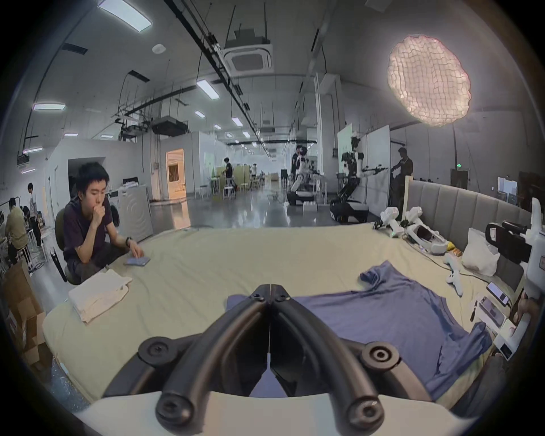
* **the spot at (383, 325) z distance from camera:** 292 millimeters
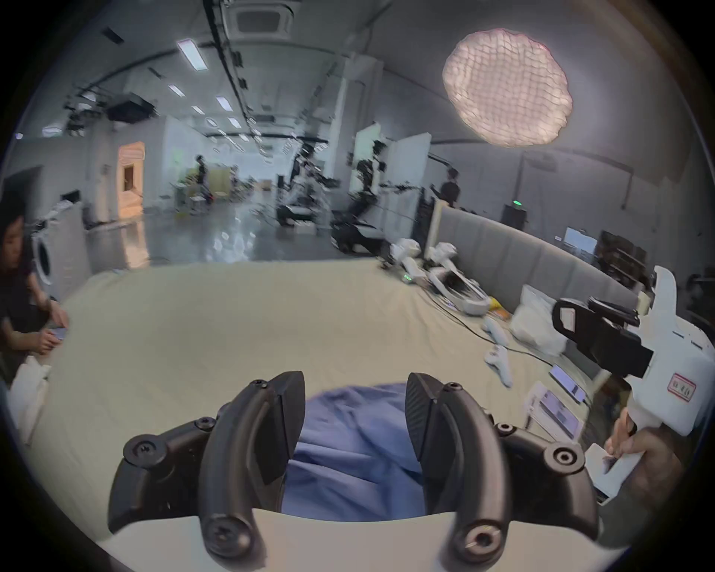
* **the spot at (315, 361) z distance from camera:** 439 millimeters
